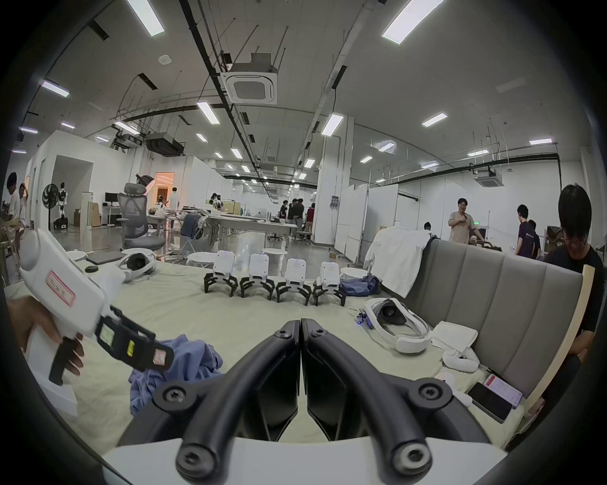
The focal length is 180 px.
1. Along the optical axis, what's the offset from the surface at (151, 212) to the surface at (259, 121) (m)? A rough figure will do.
about 3.8 m
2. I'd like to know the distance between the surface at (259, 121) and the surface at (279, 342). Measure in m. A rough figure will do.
about 7.8 m
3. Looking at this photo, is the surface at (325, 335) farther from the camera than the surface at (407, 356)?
no
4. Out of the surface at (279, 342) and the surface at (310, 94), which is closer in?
the surface at (279, 342)
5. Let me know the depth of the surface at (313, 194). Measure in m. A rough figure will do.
about 7.4 m
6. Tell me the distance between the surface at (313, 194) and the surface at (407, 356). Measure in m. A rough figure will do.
about 7.4 m
